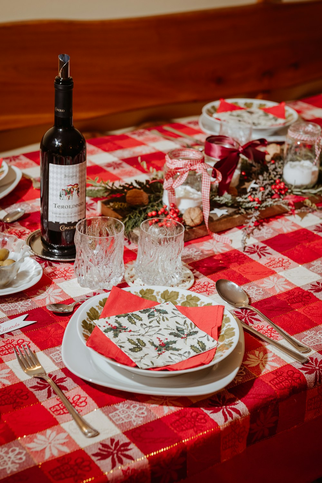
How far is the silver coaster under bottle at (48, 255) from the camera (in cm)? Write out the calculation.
Edge pixels: (32, 232), (73, 261)
Physical size parallel to the image plane ≈ 10.5 cm
Size in pixels = √((73 - 32)² + (261 - 232)²) = 50 px
Focal length ≈ 490 px
Distance = focal length · physical size / size in pixels = 490 · 10.5 / 50 = 102.9 cm
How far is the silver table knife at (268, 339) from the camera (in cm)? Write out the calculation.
Edge pixels: (240, 321), (307, 361)
Physical size parallel to the image plane ≈ 12.4 cm
Size in pixels = √((307 - 240)² + (361 - 321)²) = 78 px
Distance = focal length · physical size / size in pixels = 490 · 12.4 / 78 = 77.9 cm
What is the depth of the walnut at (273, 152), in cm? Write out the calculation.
Edge pixels: (270, 144), (270, 161)
Physical size parallel to the image plane ≈ 5.1 cm
Size in pixels = 161 - 144 = 17 px
Distance = focal length · physical size / size in pixels = 490 · 5.1 / 17 = 147.0 cm
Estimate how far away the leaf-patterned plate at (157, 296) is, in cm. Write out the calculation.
Edge pixels: (77, 331), (239, 331)
Physical size parallel to the image plane ≈ 24.9 cm
Size in pixels = 239 - 77 = 162 px
Distance = focal length · physical size / size in pixels = 490 · 24.9 / 162 = 75.3 cm
